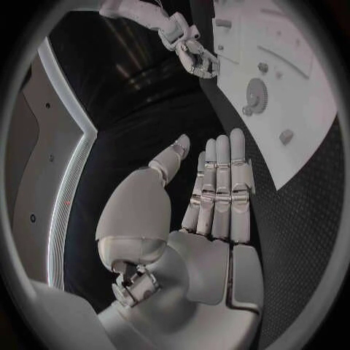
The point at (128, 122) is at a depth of 1306 millimeters.
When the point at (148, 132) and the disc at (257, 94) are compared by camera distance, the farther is the point at (148, 132).
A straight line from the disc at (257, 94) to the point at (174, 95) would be 1481 millimeters long.
